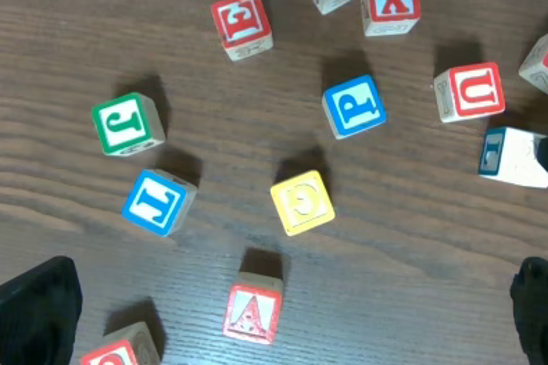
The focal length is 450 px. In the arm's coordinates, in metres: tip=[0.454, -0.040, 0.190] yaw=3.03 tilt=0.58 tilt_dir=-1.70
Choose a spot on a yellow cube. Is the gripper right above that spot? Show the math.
Yellow cube: at (298, 193)
Going straight down, the gripper lands at: (285, 217)
Offset right in the picture: about 0.008 m
Offset up in the picture: about 0.013 m
Picture right, in the arm's axes = (cos(yaw), sin(yaw)) = (cos(3.03), sin(3.03)) = (-0.994, 0.111)
Picture up, in the arm's axes = (-sin(yaw), cos(yaw)) = (-0.111, -0.994)
Move = offset right * picture right + offset up * picture up = 0.008 * (-0.994, 0.111) + 0.013 * (-0.111, -0.994) = (-0.009, -0.012) m
Goal = tip + move = (0.454, -0.040) + (-0.009, -0.012) = (0.445, -0.052) m
Length of the move = sqrt((-0.009)^2 + (-0.012)^2) = 0.015 m
Lined up (within 0.02 m)? 0.015 < 0.02, so yes
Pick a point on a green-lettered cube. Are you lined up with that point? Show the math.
Green-lettered cube: at (126, 115)
Going straight down, the gripper lands at: (285, 217)
Offset right in the picture: about -0.094 m
Offset up in the picture: about 0.058 m
Picture right, in the arm's axes = (cos(yaw), sin(yaw)) = (cos(3.03), sin(3.03)) = (-0.994, 0.111)
Picture up, in the arm's axes = (-sin(yaw), cos(yaw)) = (-0.111, -0.994)
Move = offset right * picture right + offset up * picture up = -0.094 * (-0.994, 0.111) + 0.058 * (-0.111, -0.994) = (0.087, -0.068) m
Goal = tip + move = (0.454, -0.040) + (0.087, -0.068) = (0.541, -0.108) m
Length of the move = sqrt(0.087^2 + (-0.068)^2) = 0.110 m
Lined up (within 0.02 m)? 0.110 >= 0.02, so no
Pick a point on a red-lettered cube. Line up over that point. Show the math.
Red-lettered cube: at (237, 11)
Going straight down, the gripper lands at: (285, 217)
Offset right in the picture: about -0.030 m
Offset up in the picture: about 0.121 m
Picture right, in the arm's axes = (cos(yaw), sin(yaw)) = (cos(3.03), sin(3.03)) = (-0.994, 0.111)
Picture up, in the arm's axes = (-sin(yaw), cos(yaw)) = (-0.111, -0.994)
Move = offset right * picture right + offset up * picture up = -0.030 * (-0.994, 0.111) + 0.121 * (-0.111, -0.994) = (0.016, -0.124) m
Goal = tip + move = (0.454, -0.040) + (0.016, -0.124) = (0.470, -0.164) m
Length of the move = sqrt(0.016^2 + (-0.124)^2) = 0.125 m
Lined up before moving (within 0.02 m)? 0.125 >= 0.02, so no
